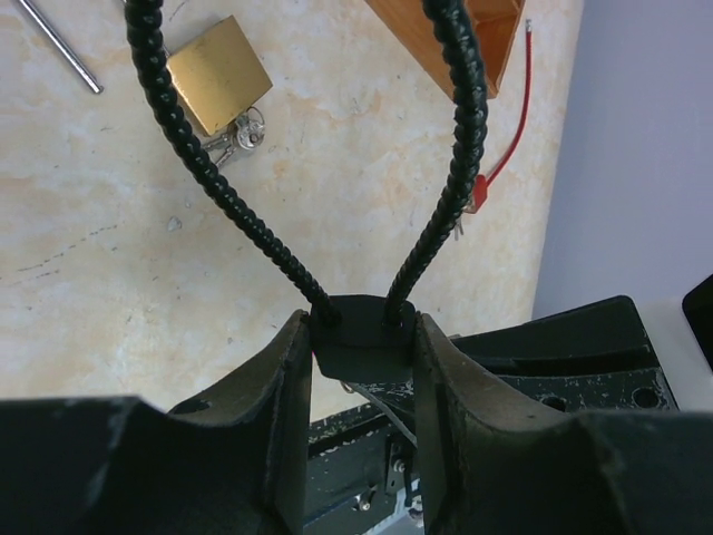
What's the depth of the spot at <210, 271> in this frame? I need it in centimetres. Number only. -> 28.1
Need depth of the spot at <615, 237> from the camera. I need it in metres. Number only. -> 0.657
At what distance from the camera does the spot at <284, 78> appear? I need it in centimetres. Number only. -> 29.6
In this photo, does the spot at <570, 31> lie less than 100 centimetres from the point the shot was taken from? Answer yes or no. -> yes
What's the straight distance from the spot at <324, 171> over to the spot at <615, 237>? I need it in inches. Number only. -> 20.7
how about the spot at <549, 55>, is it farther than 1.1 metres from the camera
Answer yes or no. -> no
